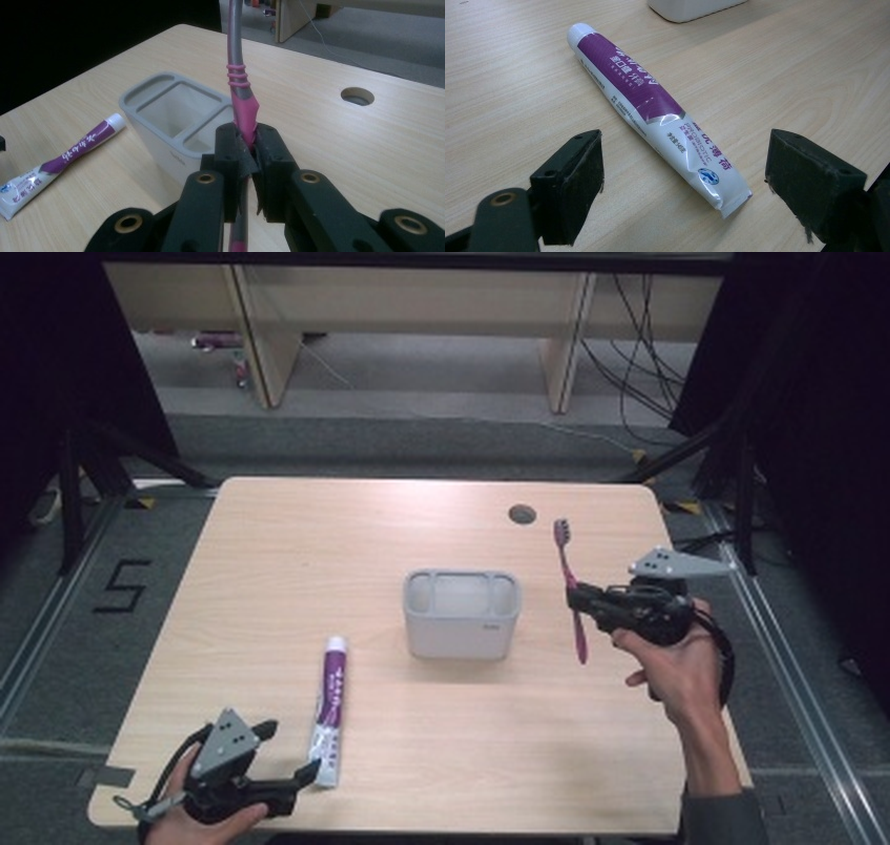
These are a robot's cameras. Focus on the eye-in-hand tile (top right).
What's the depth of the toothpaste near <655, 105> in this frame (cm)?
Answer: 15.4
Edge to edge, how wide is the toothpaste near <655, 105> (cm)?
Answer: 3.3
